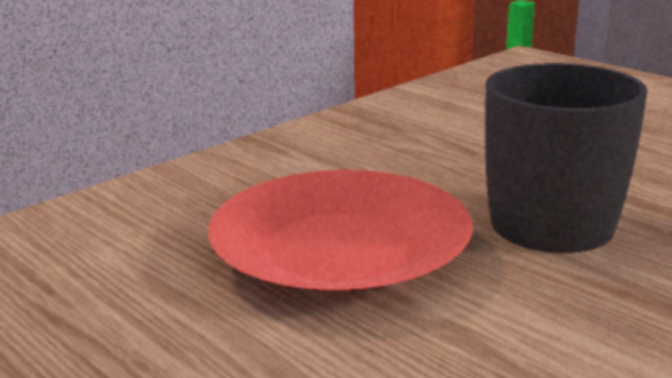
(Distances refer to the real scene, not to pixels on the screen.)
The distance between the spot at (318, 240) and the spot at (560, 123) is 6 inches.
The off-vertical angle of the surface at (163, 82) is 0°.
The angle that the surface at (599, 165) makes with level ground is 87°.
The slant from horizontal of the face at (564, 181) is 86°.
